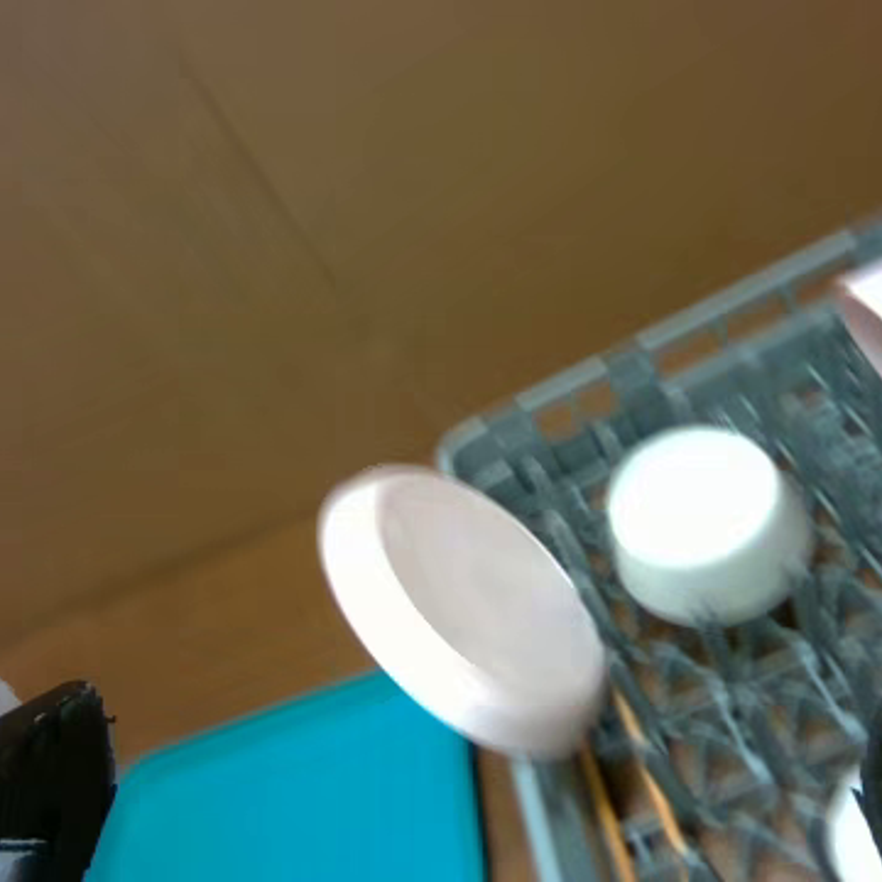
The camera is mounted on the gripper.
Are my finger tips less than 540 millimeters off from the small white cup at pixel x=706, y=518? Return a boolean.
True
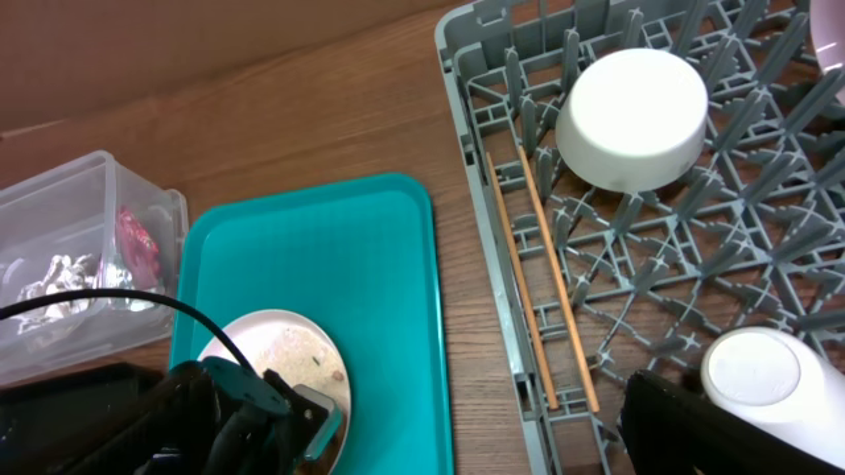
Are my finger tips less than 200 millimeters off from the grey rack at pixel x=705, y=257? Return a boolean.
False
